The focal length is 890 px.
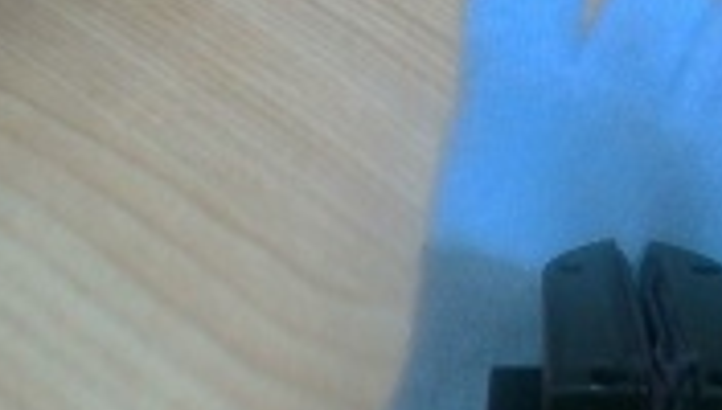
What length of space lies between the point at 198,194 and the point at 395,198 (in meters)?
0.039

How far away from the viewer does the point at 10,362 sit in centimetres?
17.3

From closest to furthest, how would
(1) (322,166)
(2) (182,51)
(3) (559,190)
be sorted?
(3) (559,190) → (1) (322,166) → (2) (182,51)

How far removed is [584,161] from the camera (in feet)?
0.530

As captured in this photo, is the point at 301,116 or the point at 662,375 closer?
the point at 662,375

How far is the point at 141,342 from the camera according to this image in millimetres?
169

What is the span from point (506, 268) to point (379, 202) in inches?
1.17

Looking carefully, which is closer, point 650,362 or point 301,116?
point 650,362

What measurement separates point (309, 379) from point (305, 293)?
0.056 ft

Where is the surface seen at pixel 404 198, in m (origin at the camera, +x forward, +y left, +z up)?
(0.174, -0.009, 0.001)

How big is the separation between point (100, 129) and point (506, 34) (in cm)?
8.6

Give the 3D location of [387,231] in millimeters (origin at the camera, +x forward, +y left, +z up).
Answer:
(171, -6, -5)

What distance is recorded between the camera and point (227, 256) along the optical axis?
17.5 centimetres

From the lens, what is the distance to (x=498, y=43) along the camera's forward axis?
18.3 cm

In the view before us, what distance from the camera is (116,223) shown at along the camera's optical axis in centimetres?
18.5

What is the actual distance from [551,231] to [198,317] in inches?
2.60

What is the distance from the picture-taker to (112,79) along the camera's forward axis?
0.205m

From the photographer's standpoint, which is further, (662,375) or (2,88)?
(2,88)

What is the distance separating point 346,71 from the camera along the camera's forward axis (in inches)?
7.61

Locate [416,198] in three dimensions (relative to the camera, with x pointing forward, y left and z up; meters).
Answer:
(0.173, -0.011, 0.001)

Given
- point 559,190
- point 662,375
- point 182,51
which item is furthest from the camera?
point 182,51

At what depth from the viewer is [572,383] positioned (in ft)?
0.256

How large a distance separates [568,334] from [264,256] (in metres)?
0.095
